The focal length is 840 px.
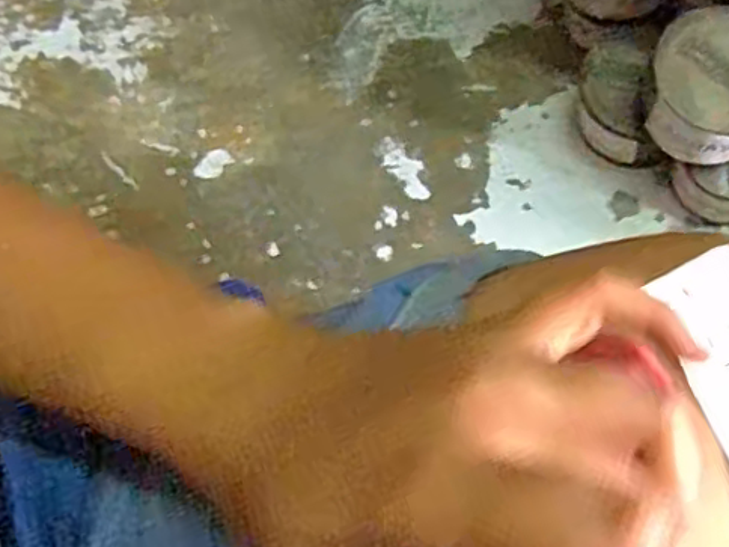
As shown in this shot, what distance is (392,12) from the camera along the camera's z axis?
0.59 metres

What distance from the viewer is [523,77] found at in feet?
1.84

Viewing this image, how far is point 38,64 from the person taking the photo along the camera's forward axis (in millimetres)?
648

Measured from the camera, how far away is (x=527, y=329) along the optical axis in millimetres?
209

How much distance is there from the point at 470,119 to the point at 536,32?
0.255 feet

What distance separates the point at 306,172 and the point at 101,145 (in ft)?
0.47

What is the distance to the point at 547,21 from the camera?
562mm

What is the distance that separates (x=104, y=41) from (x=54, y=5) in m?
0.05

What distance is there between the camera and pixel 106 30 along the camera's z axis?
644 millimetres

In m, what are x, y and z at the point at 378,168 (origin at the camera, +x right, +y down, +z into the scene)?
(0.012, -0.070, 0.565)

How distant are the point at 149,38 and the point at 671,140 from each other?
378 millimetres

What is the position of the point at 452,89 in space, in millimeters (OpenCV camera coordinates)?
(62, -125, 570)

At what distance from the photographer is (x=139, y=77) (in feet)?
2.05

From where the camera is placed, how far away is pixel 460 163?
1.816 feet

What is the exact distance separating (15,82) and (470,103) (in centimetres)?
32.1

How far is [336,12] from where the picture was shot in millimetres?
603

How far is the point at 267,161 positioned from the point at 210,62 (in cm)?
8.8

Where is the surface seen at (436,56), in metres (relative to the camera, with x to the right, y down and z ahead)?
(0.051, -0.150, 0.580)
